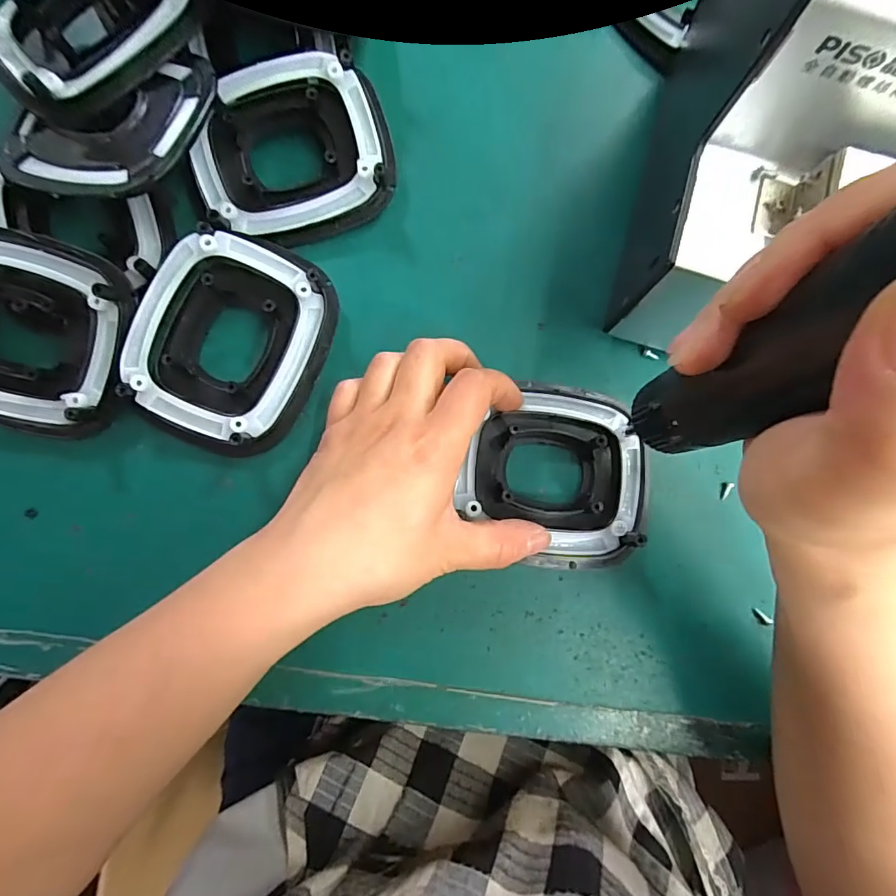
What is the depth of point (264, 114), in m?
0.250
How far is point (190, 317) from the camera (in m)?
0.241
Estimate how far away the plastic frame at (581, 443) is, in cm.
25.7
